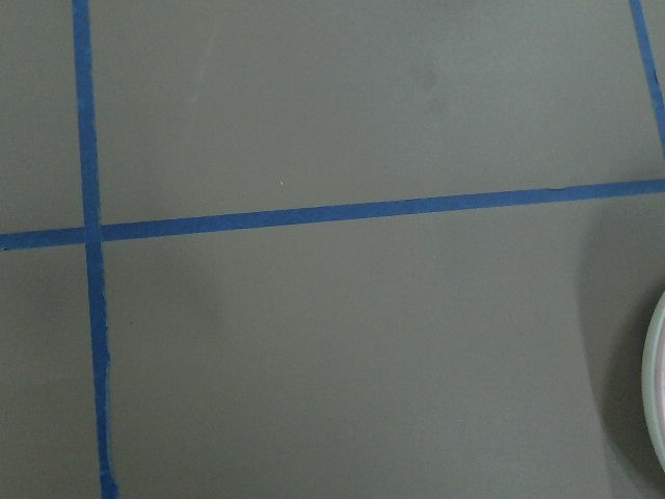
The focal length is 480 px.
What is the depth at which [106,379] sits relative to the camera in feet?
0.916

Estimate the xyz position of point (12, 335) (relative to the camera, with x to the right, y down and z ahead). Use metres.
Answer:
(-0.183, 0.047, 0.275)

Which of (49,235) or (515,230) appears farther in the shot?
(515,230)

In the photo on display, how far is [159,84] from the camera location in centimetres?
30.4

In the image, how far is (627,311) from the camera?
0.331 m

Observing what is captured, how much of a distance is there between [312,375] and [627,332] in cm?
21.7

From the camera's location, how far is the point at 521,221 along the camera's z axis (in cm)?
32.8

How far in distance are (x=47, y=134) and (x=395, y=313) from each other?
239 mm

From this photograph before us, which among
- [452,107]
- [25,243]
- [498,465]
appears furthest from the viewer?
[452,107]

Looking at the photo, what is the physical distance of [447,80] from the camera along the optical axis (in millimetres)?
333

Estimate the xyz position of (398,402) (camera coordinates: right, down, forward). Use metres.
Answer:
(0.041, 0.094, 0.302)

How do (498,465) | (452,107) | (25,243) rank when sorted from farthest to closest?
(452,107), (498,465), (25,243)

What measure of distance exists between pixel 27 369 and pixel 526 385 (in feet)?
0.994

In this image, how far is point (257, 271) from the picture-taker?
0.299 m

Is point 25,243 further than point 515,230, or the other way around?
point 515,230

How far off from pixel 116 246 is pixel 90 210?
1.06 inches

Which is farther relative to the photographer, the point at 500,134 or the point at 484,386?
the point at 500,134

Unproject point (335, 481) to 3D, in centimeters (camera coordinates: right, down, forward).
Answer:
(0.1, 13.8, 29.0)

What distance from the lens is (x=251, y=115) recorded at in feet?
1.018

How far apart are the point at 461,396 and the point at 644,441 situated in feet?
0.433

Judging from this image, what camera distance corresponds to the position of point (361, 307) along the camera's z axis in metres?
0.306

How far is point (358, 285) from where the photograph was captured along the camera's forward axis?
30.7cm

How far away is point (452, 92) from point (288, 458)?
0.262 m
